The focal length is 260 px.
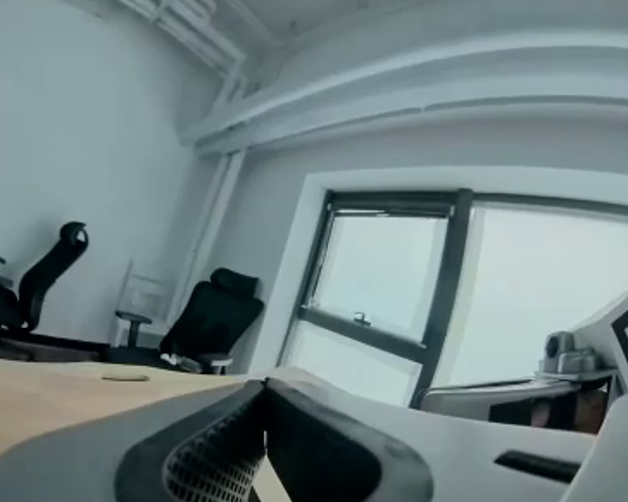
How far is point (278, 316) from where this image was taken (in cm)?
169.8

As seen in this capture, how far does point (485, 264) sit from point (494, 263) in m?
0.046

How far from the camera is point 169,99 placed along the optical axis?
6.179ft

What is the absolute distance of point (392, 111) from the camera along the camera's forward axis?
1.262 metres

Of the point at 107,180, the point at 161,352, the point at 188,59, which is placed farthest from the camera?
the point at 188,59

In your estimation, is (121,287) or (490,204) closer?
(490,204)

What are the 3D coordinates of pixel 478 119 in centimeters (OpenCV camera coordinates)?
(85.2, -64.3, 118.7)

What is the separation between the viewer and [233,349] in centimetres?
163.4

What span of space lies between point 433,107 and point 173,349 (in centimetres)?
192.8

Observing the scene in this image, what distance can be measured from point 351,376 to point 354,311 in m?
0.406

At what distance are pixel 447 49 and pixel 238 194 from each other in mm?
1785

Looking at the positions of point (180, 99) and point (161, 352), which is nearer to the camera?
point (161, 352)

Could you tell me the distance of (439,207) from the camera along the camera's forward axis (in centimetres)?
148.9

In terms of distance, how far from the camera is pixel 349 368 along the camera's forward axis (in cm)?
154.6

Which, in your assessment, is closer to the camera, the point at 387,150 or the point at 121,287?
the point at 387,150

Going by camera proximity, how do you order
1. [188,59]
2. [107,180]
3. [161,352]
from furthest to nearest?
[188,59] > [107,180] > [161,352]

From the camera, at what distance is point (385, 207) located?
5.550 feet

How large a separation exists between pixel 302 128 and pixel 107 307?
199.2cm

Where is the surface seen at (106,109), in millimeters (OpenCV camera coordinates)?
(-1539, -1124, 1451)

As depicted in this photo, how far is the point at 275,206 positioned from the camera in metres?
1.851

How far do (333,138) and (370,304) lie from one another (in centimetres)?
110.6

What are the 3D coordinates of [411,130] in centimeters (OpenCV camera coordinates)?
(56.3, -66.6, 140.0)

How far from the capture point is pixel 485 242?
136.7cm
